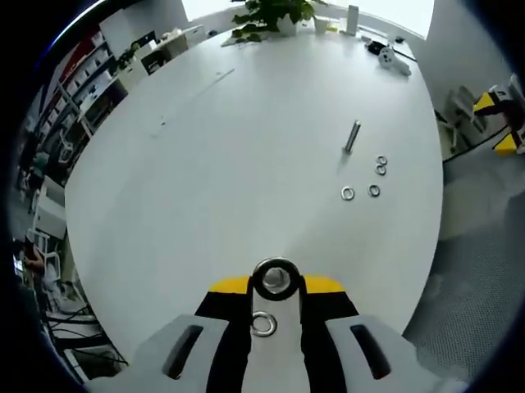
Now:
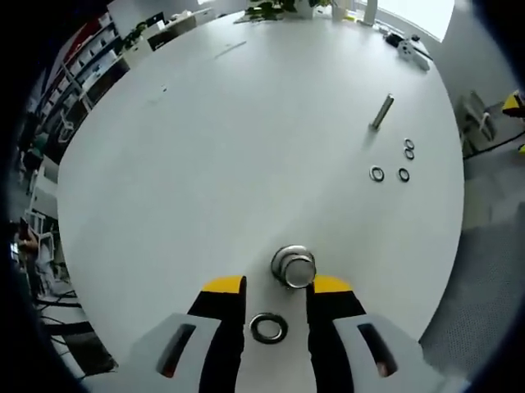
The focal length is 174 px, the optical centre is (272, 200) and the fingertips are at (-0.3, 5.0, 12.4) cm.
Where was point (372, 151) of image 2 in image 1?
[344, 173]
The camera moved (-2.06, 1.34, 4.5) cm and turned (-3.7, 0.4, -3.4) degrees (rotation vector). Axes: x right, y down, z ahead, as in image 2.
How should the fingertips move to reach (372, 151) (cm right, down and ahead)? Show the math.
Match in image 1: (344, 173)
Lens distortion: too large to triangulate
Depth ≈ 18.5 cm
Right of the camera ≈ 12.4 cm
Down from the camera ≈ -6.2 cm
From the fingertips = (right, down, depth) − fingertips = (12.4, -6.2, 18.5) − (-0.3, 5.0, 12.4) = (12.7, -11.2, 6.1) cm
Is that point where the fingertips would close? no
